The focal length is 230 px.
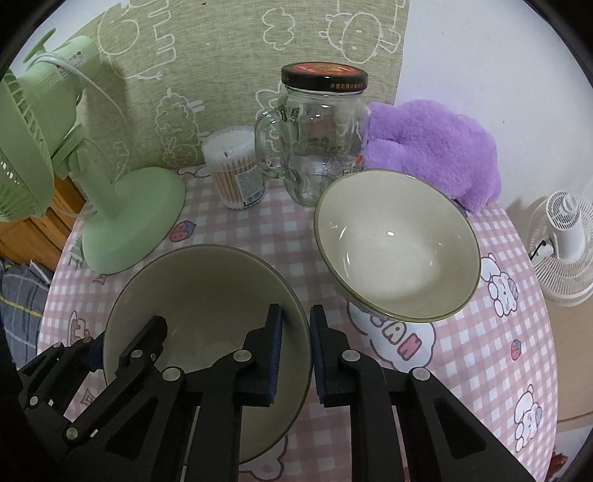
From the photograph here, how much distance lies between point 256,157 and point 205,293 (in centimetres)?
13.1

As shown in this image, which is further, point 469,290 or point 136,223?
point 136,223

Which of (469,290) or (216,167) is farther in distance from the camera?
(216,167)

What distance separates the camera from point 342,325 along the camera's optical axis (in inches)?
6.86

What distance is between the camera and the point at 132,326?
11.6 centimetres

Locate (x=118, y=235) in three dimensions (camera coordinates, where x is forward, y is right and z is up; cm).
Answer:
(20.5, -20.3, 2.2)

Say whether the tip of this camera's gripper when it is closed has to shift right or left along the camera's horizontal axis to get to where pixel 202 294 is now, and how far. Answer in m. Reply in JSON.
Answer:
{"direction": "left", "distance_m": 0.064}

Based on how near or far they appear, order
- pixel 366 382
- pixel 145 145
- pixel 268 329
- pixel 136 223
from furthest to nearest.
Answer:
1. pixel 145 145
2. pixel 136 223
3. pixel 268 329
4. pixel 366 382

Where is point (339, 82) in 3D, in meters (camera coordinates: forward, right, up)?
(0.127, 0.032, 0.123)

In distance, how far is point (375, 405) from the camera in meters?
0.053

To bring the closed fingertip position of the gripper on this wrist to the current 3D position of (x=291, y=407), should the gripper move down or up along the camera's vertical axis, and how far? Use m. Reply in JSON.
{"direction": "down", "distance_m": 0.035}

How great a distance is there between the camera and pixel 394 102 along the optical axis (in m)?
0.228

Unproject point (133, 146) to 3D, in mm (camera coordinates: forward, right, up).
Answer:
(249, -238, 160)

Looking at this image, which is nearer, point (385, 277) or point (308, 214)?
point (385, 277)

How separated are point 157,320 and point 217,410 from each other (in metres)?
0.104

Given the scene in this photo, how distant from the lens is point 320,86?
13.2 centimetres

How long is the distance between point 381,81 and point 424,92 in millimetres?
64

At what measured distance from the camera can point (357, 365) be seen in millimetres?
72

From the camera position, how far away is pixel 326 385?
68 mm

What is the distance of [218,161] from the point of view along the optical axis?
0.188 m

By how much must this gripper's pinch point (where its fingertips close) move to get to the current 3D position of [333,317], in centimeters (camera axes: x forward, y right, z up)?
(4.9, 3.0, -1.5)

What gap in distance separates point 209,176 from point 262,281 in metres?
0.211

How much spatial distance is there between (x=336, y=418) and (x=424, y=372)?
0.106 metres

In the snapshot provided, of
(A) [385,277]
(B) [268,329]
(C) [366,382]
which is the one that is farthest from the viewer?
(A) [385,277]

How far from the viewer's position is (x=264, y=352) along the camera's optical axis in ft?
0.272

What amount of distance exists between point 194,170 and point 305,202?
6.72 inches

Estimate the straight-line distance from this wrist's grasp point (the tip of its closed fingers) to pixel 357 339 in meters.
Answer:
0.069
